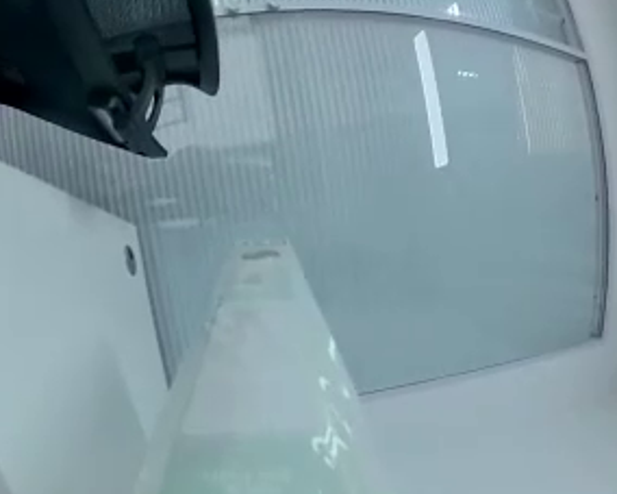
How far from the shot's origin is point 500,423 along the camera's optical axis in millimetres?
965

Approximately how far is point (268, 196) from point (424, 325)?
0.55 meters

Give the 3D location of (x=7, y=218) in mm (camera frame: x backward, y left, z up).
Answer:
(-269, 305, 50)

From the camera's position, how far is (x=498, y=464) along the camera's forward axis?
815mm

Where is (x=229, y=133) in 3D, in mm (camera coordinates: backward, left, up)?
(-808, 187, 282)

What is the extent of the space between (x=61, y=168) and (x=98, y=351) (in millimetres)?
560

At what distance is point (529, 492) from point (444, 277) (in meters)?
0.67

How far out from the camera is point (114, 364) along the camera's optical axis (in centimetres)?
45.1

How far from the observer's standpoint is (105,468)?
1.037ft

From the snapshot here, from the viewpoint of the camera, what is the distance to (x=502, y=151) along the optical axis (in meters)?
0.97

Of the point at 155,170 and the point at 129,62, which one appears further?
the point at 155,170

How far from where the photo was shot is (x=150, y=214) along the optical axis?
0.76 m

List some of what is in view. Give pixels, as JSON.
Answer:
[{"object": "folder", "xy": [259, 445]}]

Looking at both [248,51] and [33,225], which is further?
[248,51]

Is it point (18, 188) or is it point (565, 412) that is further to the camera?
point (565, 412)

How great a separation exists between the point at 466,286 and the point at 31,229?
1.01 m

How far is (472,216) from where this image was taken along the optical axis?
3.098 feet

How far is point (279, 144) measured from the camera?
0.83m
